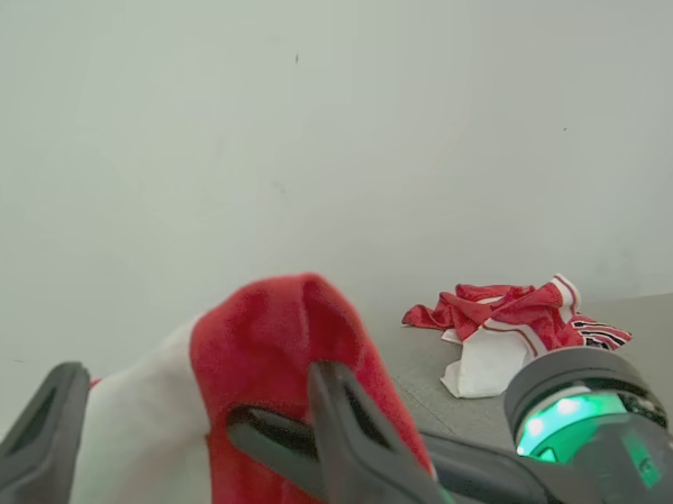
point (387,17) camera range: 30.3 inches.
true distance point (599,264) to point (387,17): 33.8 inches.
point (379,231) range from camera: 36.7 inches.
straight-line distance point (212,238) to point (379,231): 11.6 inches.
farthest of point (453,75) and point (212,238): Point (453,75).
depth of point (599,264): 54.5 inches.
